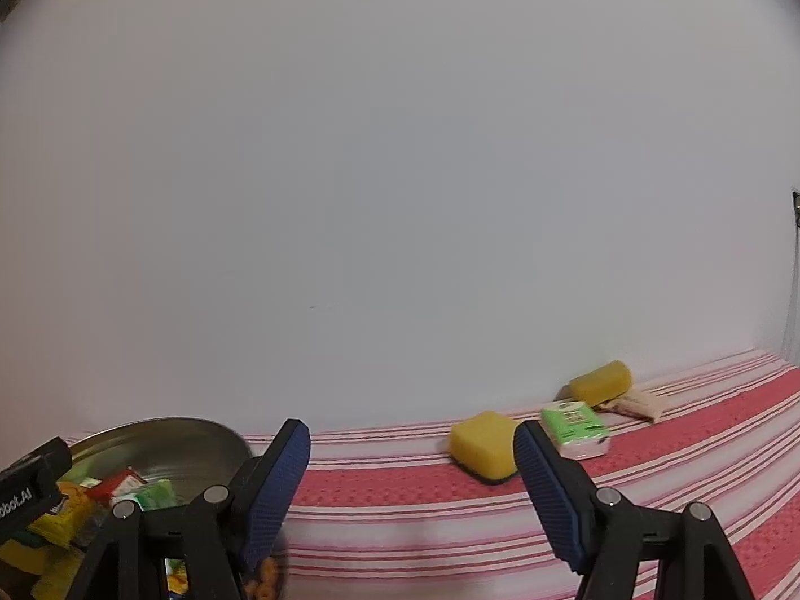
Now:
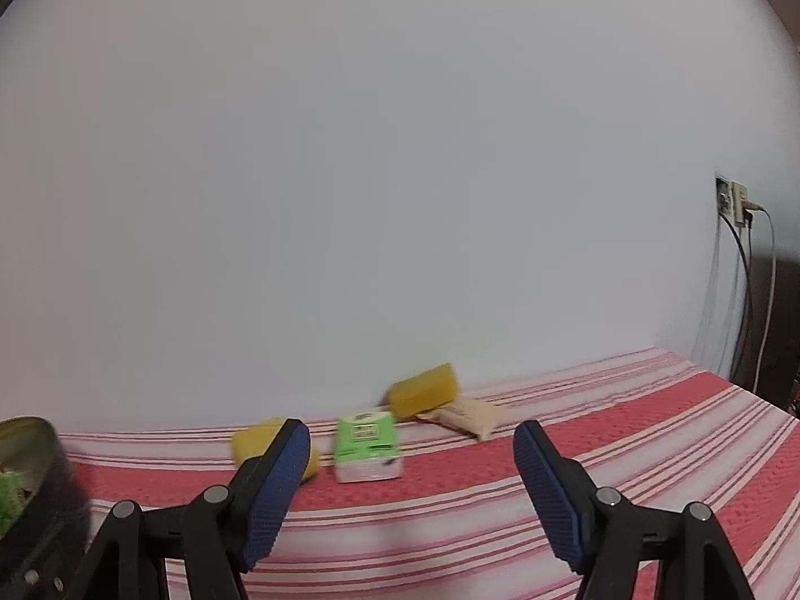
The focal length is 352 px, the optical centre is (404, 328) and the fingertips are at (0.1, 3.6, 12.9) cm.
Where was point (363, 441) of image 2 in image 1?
[577, 424]
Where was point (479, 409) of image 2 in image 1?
[647, 398]
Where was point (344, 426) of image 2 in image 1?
[553, 414]
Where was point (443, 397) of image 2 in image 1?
[620, 388]
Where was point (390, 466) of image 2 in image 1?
[601, 444]
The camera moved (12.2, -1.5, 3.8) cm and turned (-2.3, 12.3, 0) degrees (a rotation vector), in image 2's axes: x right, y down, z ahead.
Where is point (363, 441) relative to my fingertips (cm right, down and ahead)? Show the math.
Match in image 1: (577, 424)
Lens distortion: too large to triangulate
Depth: about 27.0 cm
Right of the camera: about -3.3 cm
Down from the camera: about 9.0 cm
From the fingertips = (right, down, depth) - fingertips = (-3.3, 9.0, 27.0) - (0.1, 3.6, 12.9) = (-3.4, 5.4, 14.1) cm
If I closed now, would that point be between the fingertips? no
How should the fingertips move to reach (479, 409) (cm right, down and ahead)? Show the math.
Match in image 1: (647, 398)
Lens distortion: too large to triangulate
Depth: about 32.8 cm
Right of the camera: about 7.2 cm
Down from the camera: about 7.9 cm
From the fingertips = (right, down, depth) - fingertips = (7.2, 7.9, 32.8) - (0.1, 3.6, 12.9) = (7.1, 4.3, 19.9) cm
If I closed now, would that point be between the fingertips? no
